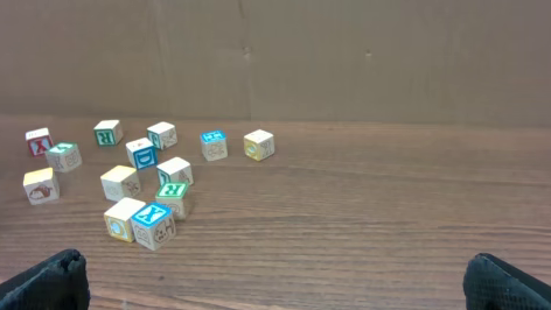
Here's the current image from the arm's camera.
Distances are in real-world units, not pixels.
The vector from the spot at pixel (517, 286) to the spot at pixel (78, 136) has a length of 668mm.
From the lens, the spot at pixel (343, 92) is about 602mm away.
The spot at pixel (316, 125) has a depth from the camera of 622mm.
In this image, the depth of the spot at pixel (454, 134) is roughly 567mm.
